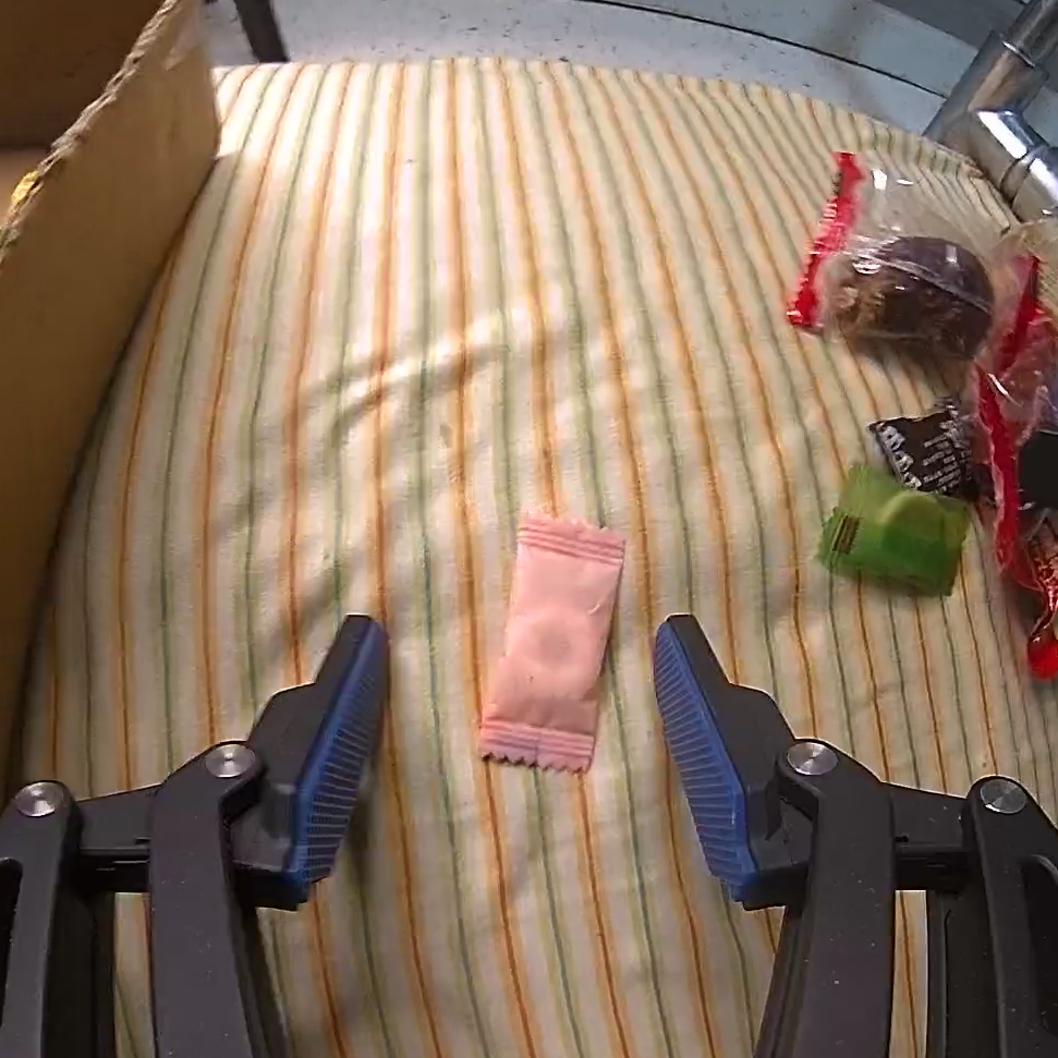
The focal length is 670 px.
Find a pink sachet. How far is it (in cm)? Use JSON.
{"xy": [549, 659], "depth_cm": 12.4}
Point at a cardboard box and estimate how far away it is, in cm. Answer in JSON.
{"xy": [22, 344], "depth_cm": 8.6}
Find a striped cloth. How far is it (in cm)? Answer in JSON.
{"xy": [423, 258], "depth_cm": 16.2}
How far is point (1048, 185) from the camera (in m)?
0.215
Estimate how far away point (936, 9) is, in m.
0.315
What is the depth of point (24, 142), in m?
0.152
